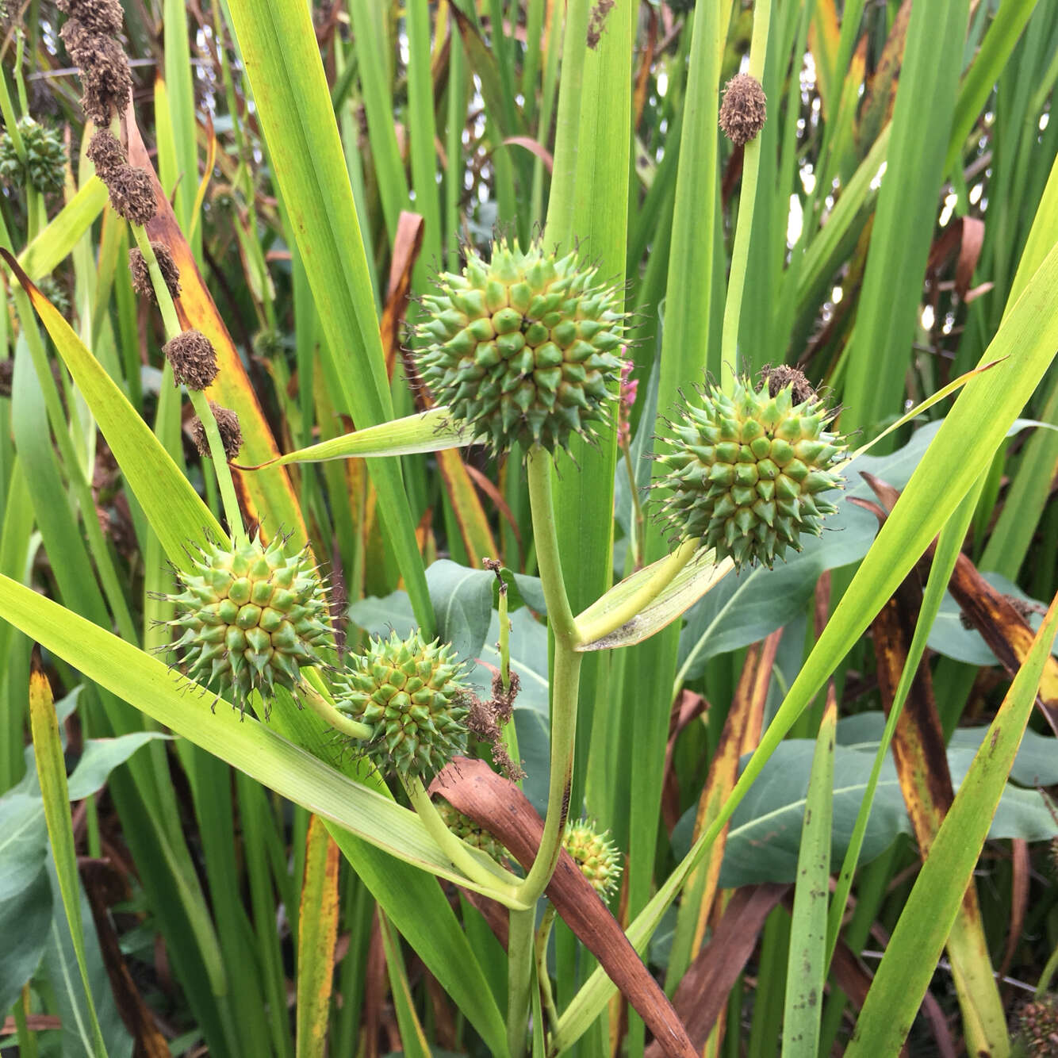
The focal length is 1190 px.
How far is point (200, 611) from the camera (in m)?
0.158
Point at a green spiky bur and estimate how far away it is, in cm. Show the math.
Position in the image: (523, 347)
Edges: (437, 292), (613, 402)
Apparent size = √((613 − 437)² + (402 − 292)²) = 208 px
True size ≈ 2.5 cm
Depth = focal length × true size / apparent size = 1190 × 2.5 / 208 = 14.3 cm
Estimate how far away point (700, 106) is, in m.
0.216
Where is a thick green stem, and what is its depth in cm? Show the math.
Position in the image: (560, 674)
Edges: (538, 446), (541, 893)
Apparent size = √((541 − 538)² + (893 − 446)²) = 447 px
True size ≈ 6.3 cm
Depth = focal length × true size / apparent size = 1190 × 6.3 / 447 = 16.8 cm
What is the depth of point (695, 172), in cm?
21.8
